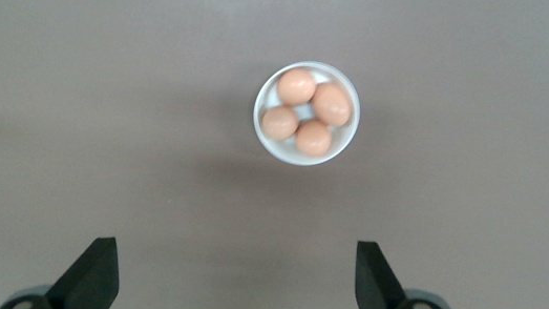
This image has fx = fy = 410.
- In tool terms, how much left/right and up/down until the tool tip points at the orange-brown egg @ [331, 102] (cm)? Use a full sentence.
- The planar move that aligns the end effector with the orange-brown egg @ [331, 102] is 8.7 centimetres to the right and 2.3 centimetres up.
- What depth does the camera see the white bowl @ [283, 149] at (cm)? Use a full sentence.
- By my estimate, the white bowl is 48.3 centimetres from the camera.
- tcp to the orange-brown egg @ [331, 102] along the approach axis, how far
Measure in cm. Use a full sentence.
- Moving straight along its axis, the tool tip reaches the level of the orange-brown egg @ [331, 102] after 30.8 centimetres.
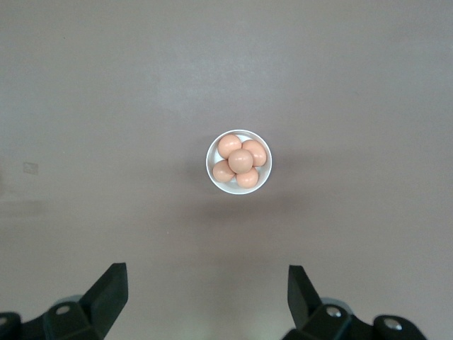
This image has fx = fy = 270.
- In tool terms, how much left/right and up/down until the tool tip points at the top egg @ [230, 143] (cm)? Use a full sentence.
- The planar move that aligns the end effector with the top egg @ [230, 143] is 1.8 centimetres to the right and 7.1 centimetres up.
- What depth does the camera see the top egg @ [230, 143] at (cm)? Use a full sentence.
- By my estimate, the top egg @ [230, 143] is 48.9 centimetres from the camera.
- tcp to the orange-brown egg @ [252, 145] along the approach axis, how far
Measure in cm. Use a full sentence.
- Moving straight along its axis, the tool tip reaches the level of the orange-brown egg @ [252, 145] after 34.5 centimetres.
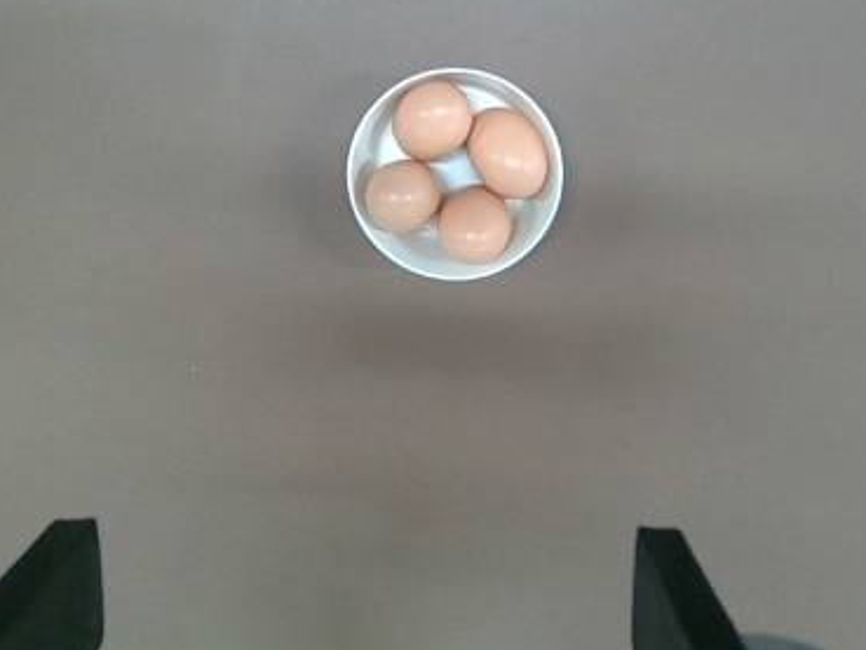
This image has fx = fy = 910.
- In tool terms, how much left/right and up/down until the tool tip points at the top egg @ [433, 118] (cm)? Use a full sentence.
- The planar move that aligns the end effector with the top egg @ [433, 118] is 1.3 centimetres to the right and 7.3 centimetres up.
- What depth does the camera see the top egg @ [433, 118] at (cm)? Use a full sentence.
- By my estimate, the top egg @ [433, 118] is 49.6 centimetres from the camera.
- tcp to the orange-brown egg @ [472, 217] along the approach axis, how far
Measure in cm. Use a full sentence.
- Moving straight along its axis, the tool tip reaches the level of the orange-brown egg @ [472, 217] after 35.0 centimetres.
